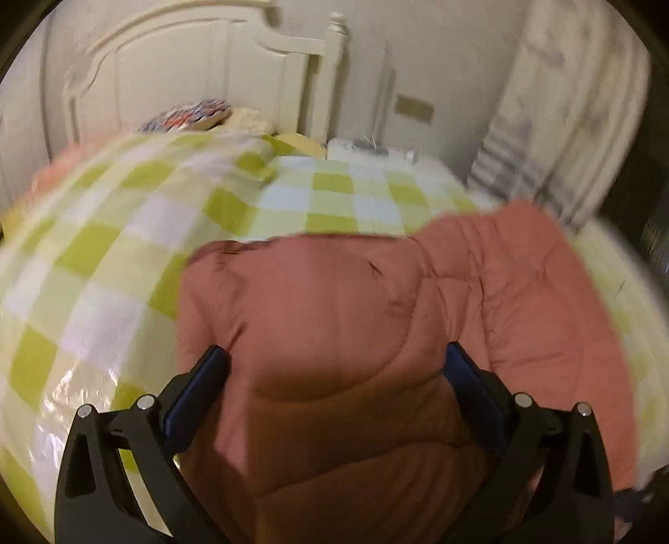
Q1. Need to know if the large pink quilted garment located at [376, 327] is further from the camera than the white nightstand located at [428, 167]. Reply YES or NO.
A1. NO

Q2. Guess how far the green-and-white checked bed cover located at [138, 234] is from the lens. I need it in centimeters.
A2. approximately 17.0cm

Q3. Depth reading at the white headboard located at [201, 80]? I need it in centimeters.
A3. approximately 74.3cm

